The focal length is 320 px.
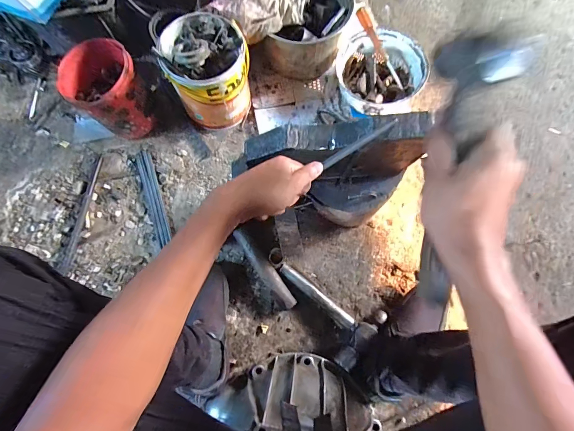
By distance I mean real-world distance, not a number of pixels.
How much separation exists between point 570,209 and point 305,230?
640 mm

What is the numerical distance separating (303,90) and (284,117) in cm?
9.5

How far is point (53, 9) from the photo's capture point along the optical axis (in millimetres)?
687

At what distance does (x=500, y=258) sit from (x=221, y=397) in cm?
53.3

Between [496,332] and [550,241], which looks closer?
[496,332]

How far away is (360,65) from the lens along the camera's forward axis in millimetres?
842

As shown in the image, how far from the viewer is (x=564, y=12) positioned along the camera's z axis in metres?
0.952

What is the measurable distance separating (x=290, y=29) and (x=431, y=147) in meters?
0.677

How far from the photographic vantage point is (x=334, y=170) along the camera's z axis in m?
0.575

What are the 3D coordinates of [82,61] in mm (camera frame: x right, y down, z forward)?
(-439, -332, 689)

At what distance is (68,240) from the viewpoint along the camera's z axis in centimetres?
73.5

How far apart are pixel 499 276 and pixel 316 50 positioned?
66.8 centimetres

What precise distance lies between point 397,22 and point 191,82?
0.665m

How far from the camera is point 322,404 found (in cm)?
52.4

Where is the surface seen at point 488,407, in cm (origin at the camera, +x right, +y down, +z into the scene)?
(15.8, 15.0, 25.0)

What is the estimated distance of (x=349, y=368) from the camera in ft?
2.066

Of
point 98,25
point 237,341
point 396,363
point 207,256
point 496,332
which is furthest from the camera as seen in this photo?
point 98,25

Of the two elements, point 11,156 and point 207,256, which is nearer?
point 207,256

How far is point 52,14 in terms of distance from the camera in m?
0.691

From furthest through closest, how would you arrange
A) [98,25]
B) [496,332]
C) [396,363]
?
[98,25]
[396,363]
[496,332]

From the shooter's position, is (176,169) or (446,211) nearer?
(446,211)

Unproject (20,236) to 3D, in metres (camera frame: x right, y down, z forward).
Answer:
(-0.618, 0.048, 0.742)

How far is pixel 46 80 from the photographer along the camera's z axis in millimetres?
836
